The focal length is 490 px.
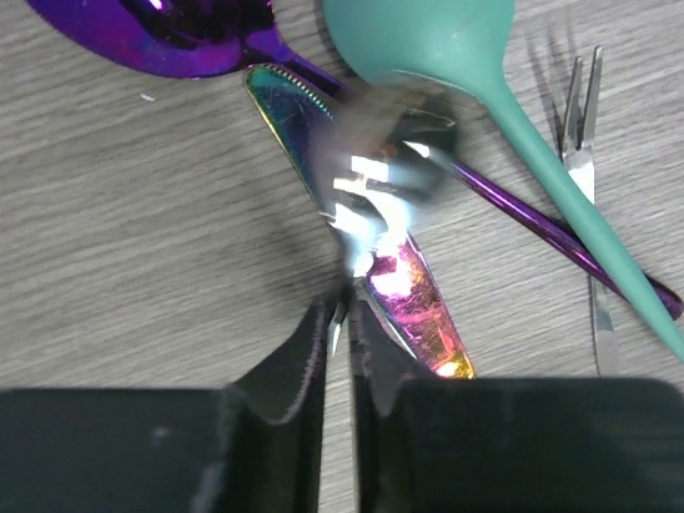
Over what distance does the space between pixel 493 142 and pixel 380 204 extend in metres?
0.037

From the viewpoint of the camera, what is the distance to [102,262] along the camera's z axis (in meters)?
0.138

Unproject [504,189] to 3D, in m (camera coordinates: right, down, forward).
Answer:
(0.048, -0.020, 0.141)

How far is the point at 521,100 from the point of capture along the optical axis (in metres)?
0.130

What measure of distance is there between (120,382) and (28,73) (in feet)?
0.306

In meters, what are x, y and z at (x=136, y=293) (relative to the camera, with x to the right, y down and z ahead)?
(-0.060, 0.011, 0.144)

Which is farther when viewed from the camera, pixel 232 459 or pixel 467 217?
pixel 467 217

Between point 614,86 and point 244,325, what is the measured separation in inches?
5.01

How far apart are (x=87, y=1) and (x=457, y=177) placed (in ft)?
0.313

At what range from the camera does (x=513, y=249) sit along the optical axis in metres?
0.151

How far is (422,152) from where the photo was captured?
0.124 m

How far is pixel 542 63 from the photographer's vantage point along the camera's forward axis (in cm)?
12.6

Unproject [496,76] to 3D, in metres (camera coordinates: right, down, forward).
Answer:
(0.036, -0.042, 0.114)

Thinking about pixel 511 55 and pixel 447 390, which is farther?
pixel 511 55

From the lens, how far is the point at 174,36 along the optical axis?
0.331ft

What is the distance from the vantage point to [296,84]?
0.389ft

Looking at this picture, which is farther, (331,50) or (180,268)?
(180,268)

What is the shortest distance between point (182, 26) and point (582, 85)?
102mm

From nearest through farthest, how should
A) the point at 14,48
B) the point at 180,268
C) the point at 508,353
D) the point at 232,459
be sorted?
the point at 232,459, the point at 14,48, the point at 180,268, the point at 508,353

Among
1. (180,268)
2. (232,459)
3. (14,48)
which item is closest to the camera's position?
(232,459)

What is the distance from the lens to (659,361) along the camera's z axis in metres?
0.179

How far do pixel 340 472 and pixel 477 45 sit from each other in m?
0.154

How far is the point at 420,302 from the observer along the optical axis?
149mm
